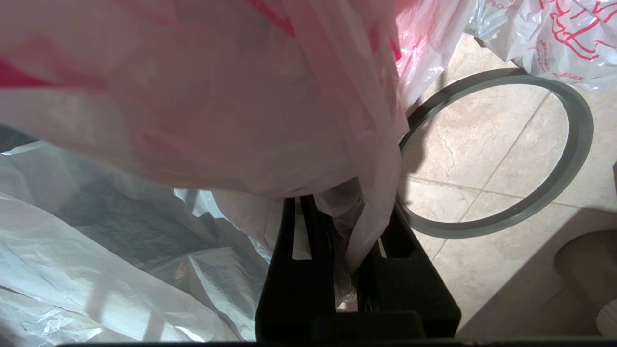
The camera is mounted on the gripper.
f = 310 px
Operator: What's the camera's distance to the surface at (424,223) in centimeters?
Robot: Close to 46.3 cm.
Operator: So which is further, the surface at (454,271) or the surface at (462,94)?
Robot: It would be the surface at (454,271).
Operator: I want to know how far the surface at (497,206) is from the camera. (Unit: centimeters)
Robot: It's 45.8 cm away.
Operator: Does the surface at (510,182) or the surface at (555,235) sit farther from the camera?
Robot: That would be the surface at (555,235).
